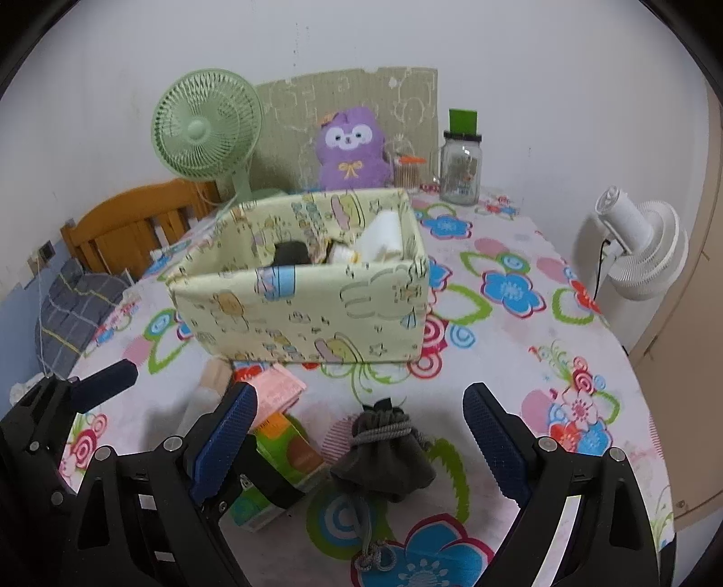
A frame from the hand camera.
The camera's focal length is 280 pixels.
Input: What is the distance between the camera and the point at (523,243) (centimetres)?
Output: approx. 36.6 cm
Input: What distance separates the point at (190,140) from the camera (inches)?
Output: approx. 13.3 in
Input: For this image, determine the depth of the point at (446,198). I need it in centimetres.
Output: approx. 48.8 cm
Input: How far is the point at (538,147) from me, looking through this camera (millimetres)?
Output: approx. 477 mm
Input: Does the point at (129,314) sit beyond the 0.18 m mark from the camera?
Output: yes
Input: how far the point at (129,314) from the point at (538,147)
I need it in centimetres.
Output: approx. 88.8 cm
